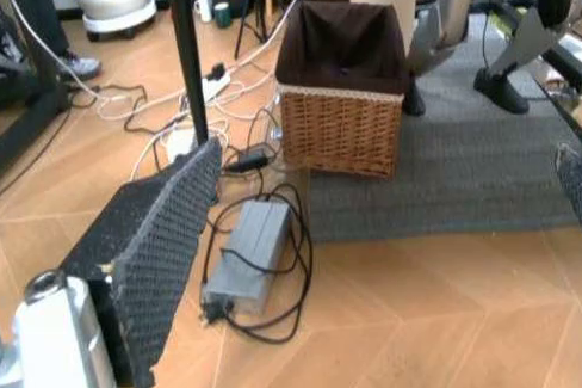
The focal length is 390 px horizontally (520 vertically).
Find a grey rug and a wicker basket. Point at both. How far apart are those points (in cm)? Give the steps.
Grey rug: at (475, 161), depth ≈ 106.8 cm
Wicker basket: at (338, 130), depth ≈ 98.5 cm
Offset across the image ≈ 38.2 cm
Depth offset = 106.8 − 98.5 = 8.3 cm
Distance = √(offset across the image² + depth offset²) = √(38.2² + 8.3²) = 39.1 cm
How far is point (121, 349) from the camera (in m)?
0.070
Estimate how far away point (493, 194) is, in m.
0.999
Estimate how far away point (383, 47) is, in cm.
129.7
